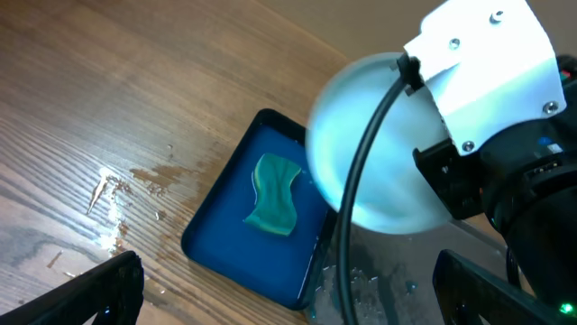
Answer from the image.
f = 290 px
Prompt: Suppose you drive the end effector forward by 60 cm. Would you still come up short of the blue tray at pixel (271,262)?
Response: no

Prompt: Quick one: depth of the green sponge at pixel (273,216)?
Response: 41.6 cm

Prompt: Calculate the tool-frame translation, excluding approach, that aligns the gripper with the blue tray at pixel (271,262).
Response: left: 2.4 cm and down: 23.6 cm

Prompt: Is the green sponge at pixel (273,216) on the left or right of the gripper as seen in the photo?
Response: left

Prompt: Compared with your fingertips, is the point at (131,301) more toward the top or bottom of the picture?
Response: bottom

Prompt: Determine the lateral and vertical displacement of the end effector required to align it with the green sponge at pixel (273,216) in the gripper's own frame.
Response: left: 2.1 cm and down: 17.8 cm

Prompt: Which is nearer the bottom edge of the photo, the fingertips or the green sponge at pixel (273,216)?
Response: the fingertips

